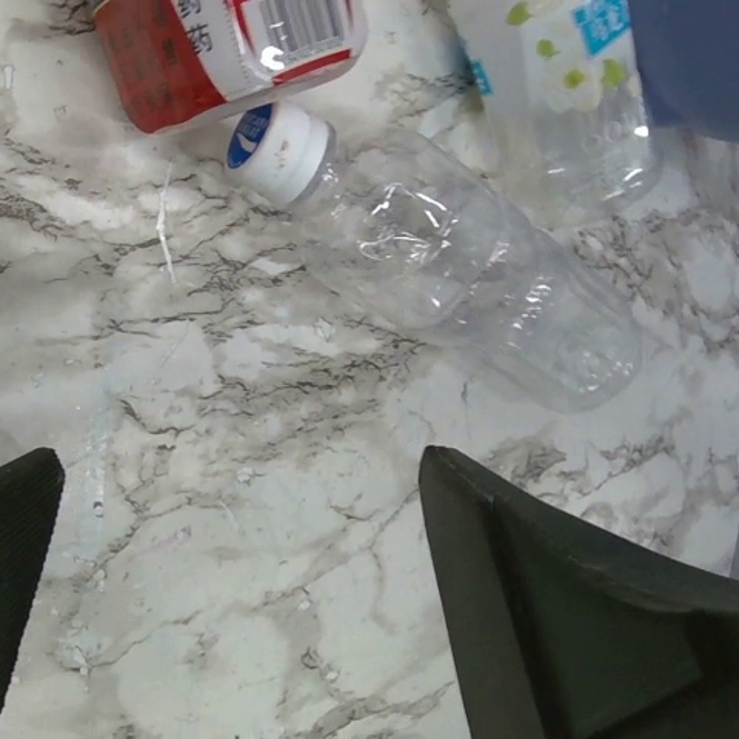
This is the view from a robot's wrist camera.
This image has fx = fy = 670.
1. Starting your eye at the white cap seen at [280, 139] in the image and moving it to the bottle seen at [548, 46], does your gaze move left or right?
right
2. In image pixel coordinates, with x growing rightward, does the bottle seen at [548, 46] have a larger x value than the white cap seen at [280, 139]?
yes
